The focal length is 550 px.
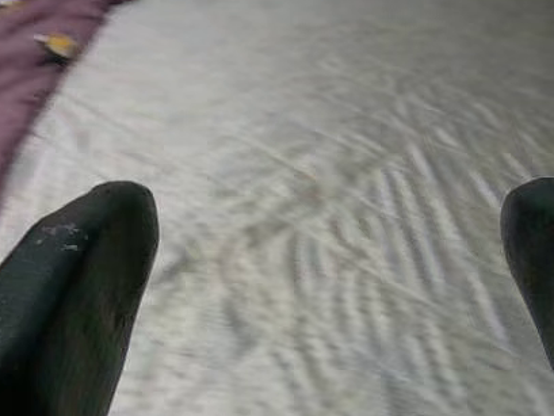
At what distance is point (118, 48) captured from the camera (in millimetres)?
1037

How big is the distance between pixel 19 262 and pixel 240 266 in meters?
0.547

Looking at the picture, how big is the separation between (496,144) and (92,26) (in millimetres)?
785

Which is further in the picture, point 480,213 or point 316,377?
point 480,213

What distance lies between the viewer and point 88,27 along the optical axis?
3.501ft

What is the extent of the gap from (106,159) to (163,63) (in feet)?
0.992

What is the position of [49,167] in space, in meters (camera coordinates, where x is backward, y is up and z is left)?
(-0.750, 0.055, 0.304)

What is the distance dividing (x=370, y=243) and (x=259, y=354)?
0.640 ft

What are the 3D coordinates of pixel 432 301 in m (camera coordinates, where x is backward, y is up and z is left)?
(-0.578, -0.097, -0.163)

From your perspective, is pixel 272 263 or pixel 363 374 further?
pixel 272 263

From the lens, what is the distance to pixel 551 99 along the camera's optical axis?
0.929 meters

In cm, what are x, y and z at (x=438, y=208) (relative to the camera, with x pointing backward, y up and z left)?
(-69.5, 0.0, -20.4)

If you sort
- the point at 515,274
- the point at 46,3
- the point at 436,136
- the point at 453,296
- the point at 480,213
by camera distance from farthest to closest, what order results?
1. the point at 46,3
2. the point at 436,136
3. the point at 480,213
4. the point at 453,296
5. the point at 515,274

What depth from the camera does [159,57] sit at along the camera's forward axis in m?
1.009

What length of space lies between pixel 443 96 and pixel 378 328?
513 mm

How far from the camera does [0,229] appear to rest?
65.6cm

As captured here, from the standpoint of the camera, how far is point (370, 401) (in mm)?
491

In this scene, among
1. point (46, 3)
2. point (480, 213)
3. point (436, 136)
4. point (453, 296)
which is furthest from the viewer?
point (46, 3)

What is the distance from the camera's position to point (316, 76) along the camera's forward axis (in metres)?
0.965

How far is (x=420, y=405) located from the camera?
0.489 meters

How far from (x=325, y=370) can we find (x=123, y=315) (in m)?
0.450

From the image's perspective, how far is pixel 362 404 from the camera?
1.608 ft

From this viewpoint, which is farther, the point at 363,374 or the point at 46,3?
the point at 46,3
